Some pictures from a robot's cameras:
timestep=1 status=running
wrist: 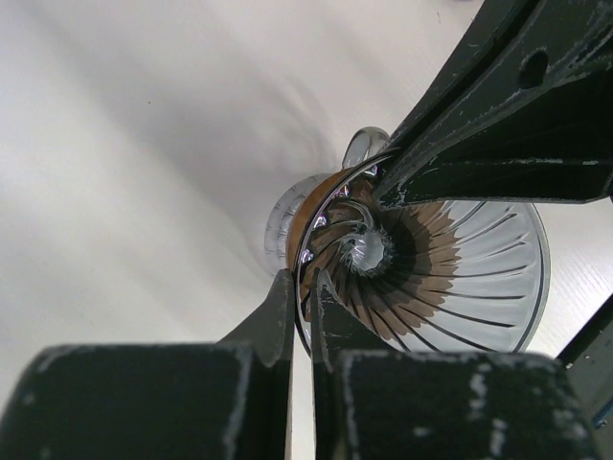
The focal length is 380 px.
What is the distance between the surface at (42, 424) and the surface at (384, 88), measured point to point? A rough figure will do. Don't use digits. thirty-three centimetres
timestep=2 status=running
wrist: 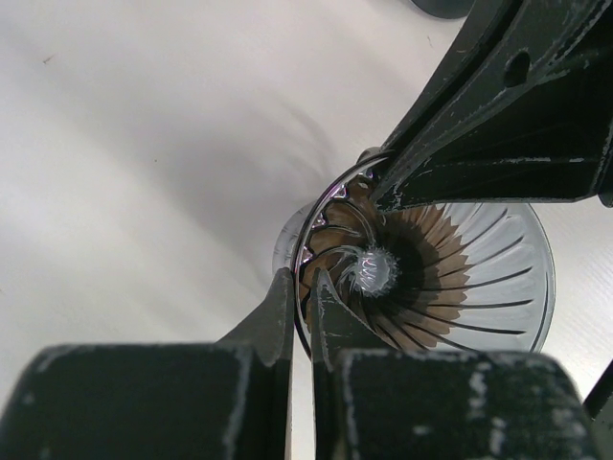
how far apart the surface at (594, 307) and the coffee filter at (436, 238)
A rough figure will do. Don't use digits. twenty-four centimetres
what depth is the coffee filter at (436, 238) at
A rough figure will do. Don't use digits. twenty centimetres
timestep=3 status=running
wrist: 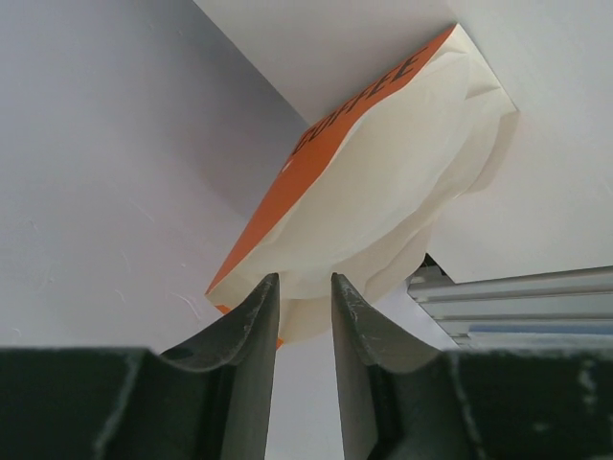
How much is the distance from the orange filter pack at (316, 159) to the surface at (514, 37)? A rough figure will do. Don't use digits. ten centimetres
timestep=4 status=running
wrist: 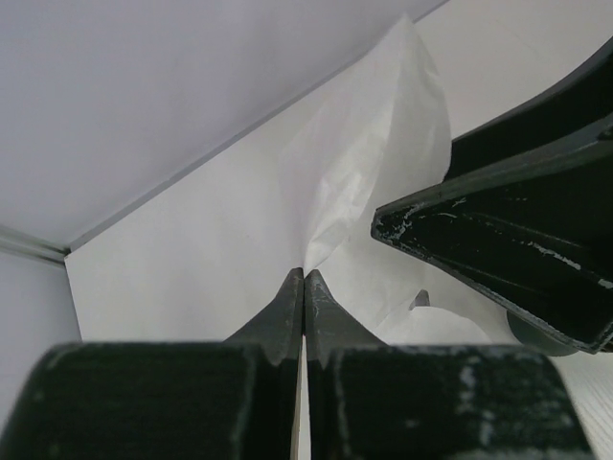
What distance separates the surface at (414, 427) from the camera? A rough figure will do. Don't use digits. three centimetres
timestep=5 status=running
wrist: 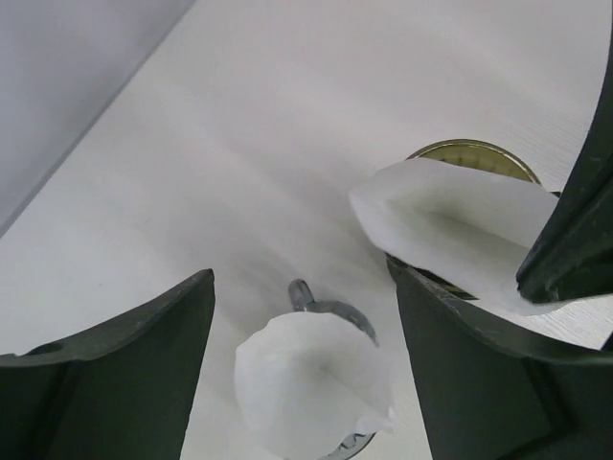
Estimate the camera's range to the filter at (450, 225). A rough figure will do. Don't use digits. twenty-four centimetres
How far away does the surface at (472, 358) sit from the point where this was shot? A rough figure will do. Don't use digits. eight centimetres
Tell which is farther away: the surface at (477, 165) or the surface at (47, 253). the surface at (47, 253)
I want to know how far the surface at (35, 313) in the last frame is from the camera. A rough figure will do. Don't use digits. fifty-one centimetres
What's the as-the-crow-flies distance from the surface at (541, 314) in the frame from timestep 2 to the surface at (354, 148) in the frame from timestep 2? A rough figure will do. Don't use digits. nineteen centimetres
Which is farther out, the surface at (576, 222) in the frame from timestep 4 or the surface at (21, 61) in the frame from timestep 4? the surface at (21, 61) in the frame from timestep 4
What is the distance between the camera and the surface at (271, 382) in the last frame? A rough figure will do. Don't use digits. twenty-nine centimetres
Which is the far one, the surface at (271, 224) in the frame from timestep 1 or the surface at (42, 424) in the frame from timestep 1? the surface at (271, 224) in the frame from timestep 1
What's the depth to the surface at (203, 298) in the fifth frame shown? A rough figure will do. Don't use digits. thirteen centimetres
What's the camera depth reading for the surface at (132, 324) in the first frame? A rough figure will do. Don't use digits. twenty-eight centimetres
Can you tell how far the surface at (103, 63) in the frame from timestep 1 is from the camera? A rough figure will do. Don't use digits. twenty-eight centimetres
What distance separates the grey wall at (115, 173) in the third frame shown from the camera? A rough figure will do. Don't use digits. twenty-three centimetres
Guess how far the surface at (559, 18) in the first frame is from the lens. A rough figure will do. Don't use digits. nine centimetres
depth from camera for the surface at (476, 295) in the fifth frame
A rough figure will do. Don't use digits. twenty-two centimetres
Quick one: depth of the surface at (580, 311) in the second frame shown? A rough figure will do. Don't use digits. thirty-three centimetres
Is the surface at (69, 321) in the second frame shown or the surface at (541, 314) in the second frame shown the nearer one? the surface at (541, 314) in the second frame shown
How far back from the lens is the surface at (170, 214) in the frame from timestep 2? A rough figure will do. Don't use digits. thirty centimetres
